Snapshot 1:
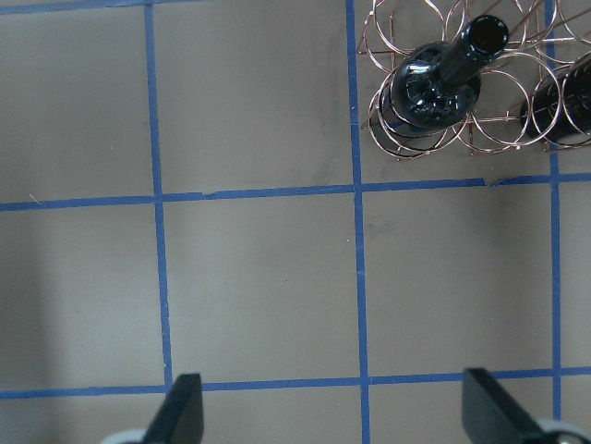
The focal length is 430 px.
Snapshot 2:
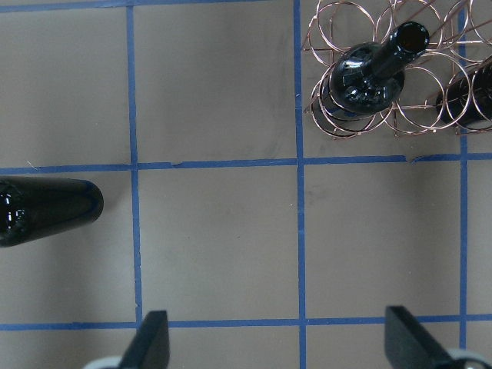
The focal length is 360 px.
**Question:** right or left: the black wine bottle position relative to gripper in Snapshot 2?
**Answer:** left

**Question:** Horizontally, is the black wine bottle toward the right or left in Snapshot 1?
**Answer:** right

